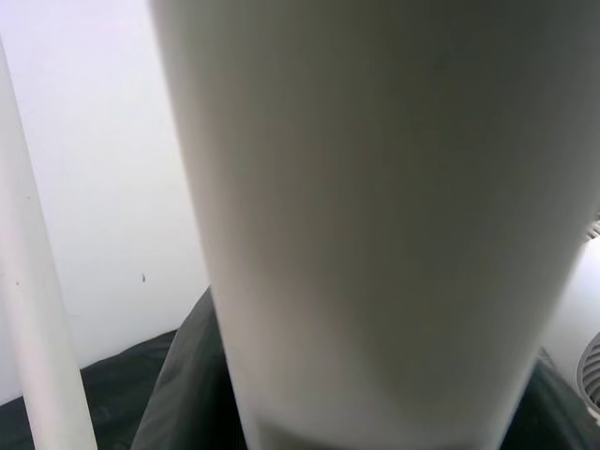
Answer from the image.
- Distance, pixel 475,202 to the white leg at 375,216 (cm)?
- 1.3 centimeters
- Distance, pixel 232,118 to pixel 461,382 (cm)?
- 5.4 centimeters
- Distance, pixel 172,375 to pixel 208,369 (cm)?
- 0.6 centimeters
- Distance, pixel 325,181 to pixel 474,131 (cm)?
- 2.0 centimeters
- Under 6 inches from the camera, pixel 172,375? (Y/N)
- Y
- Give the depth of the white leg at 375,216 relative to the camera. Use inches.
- 2.0 inches
